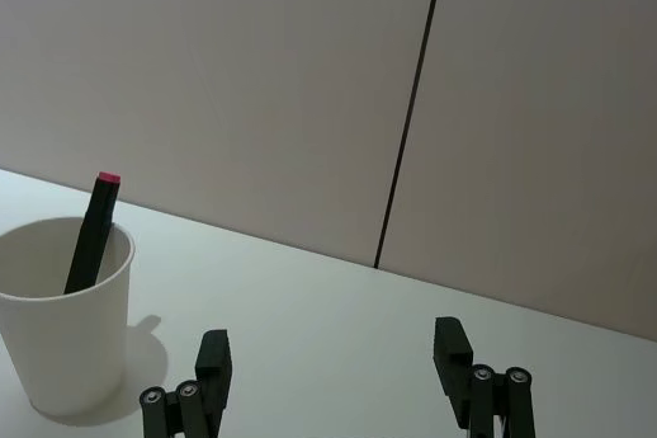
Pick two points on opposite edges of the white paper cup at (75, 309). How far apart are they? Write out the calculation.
Real size ≈ 12.7 cm
Opposite edges: (35, 222), (113, 390)
Apparent size = √((113 − 35)² + (390 − 222)²) = 185 px
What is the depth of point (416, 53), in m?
0.419
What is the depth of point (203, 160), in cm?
52.7
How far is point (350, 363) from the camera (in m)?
0.415
